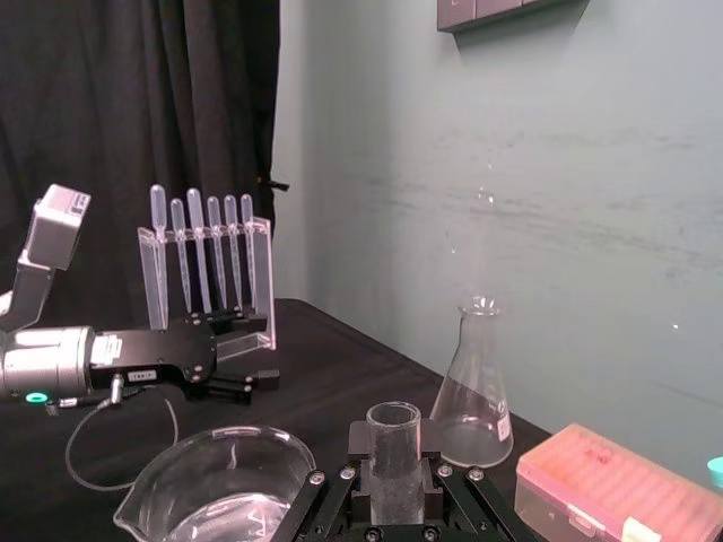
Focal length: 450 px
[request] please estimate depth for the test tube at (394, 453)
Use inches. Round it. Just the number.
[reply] 6
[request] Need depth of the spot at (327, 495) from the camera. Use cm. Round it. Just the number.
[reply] 14
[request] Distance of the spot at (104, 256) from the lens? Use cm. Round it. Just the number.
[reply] 109
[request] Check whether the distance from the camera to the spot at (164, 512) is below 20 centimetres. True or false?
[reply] False.
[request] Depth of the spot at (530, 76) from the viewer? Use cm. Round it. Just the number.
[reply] 69
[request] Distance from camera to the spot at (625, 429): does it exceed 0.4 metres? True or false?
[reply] True.
